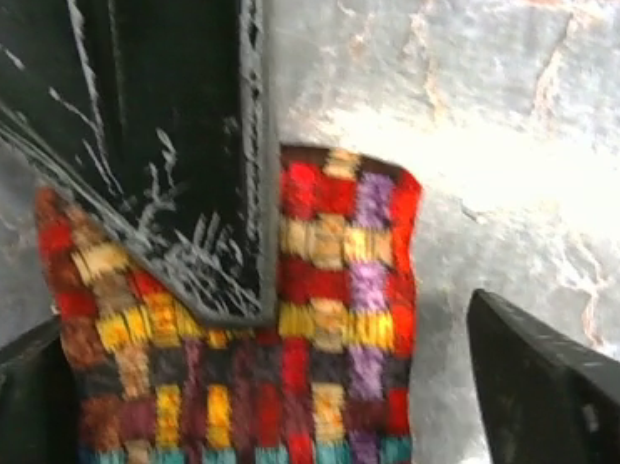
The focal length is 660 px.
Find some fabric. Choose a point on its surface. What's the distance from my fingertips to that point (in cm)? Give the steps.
Where the fingertips would meet: pixel (291, 311), depth ≈ 14.9 cm
Fabric: pixel (246, 456), depth ≈ 10.8 cm
Forward = object depth − fingertip depth = 10.8 − 14.9 = -4.1 cm
Right of the fingertips ≈ -0.7 cm
Down from the fingertips ≈ 1.9 cm
Total distance = √(forward² + right² + down²) = √((-4.1)² + (-0.7)² + 1.9²) = 4.6 cm
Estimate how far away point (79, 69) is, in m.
0.091
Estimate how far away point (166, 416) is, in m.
0.107
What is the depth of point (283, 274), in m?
0.109
